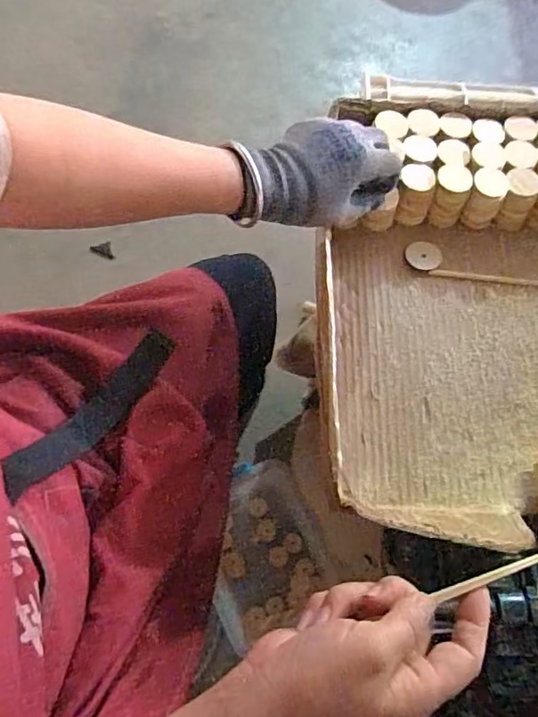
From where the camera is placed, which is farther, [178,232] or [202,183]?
[178,232]

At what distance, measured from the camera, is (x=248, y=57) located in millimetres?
1534

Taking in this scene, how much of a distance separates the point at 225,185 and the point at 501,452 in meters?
0.334

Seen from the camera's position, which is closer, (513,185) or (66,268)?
(513,185)

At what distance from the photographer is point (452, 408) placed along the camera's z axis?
19.94 inches

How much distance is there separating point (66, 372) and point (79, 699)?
273 mm

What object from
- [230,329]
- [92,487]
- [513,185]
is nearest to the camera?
[92,487]

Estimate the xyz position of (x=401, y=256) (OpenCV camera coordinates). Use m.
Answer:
(0.139, -0.107, 0.564)

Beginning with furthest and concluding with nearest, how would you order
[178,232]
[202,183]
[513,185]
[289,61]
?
[289,61] > [178,232] > [513,185] > [202,183]

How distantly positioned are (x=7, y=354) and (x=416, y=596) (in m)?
0.427

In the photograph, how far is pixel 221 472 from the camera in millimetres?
600

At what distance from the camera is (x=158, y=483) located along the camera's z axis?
51.1cm

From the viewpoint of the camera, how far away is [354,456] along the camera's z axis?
0.493 meters

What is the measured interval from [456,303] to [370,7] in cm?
142.8

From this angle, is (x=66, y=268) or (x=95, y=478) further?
(x=66, y=268)

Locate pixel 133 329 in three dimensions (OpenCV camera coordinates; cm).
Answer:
(-13.4, -3.1, 57.0)

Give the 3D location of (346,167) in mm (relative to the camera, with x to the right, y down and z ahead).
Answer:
(65, -158, 451)

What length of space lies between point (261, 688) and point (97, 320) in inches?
15.22

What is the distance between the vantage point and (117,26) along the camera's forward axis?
1644 mm

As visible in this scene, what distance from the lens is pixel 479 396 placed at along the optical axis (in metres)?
0.510

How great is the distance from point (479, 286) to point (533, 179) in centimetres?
12.0

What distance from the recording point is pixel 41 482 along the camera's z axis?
1.434 ft

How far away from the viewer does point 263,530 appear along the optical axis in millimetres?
1036
